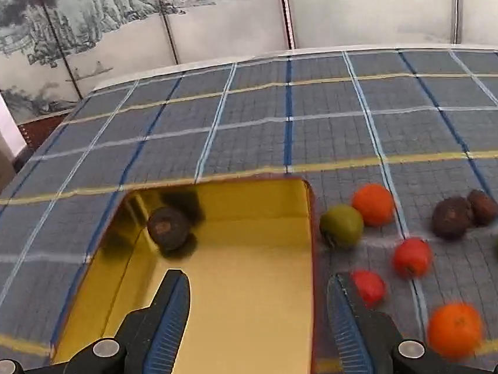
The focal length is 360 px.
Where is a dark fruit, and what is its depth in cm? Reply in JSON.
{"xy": [168, 226], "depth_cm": 32.2}
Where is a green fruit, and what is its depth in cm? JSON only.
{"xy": [341, 223], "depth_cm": 28.3}
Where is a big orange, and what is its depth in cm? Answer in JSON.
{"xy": [454, 329], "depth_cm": 19.4}
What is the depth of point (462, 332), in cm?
19.0
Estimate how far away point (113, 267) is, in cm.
29.4
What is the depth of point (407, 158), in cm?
37.1
